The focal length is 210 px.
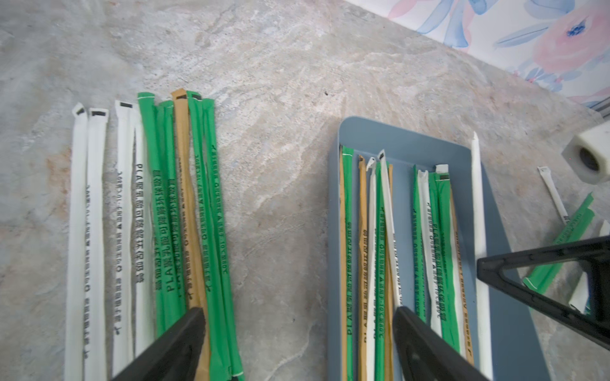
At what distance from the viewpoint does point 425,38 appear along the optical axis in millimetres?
410

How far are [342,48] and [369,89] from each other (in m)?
0.079

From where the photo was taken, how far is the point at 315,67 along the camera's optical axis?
293 millimetres

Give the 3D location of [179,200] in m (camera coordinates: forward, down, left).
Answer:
(0.182, 0.007, 0.104)

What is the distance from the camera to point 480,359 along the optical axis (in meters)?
0.171

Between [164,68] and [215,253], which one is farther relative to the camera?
[164,68]

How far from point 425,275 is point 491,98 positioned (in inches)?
14.98

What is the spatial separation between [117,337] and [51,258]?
7.1 centimetres

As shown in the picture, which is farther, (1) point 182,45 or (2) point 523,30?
(2) point 523,30

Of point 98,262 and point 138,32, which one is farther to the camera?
point 138,32

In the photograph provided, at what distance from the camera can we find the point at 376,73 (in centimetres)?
32.5

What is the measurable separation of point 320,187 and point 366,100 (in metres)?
0.152

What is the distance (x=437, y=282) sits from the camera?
0.208 meters

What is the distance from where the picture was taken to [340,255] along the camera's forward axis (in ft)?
0.520

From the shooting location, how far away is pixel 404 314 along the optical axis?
0.284 ft

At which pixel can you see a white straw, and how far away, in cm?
(477, 197), 19.0 cm

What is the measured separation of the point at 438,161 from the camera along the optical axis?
26.6 cm

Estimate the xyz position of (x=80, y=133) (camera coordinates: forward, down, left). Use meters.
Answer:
(0.177, -0.046, 0.183)
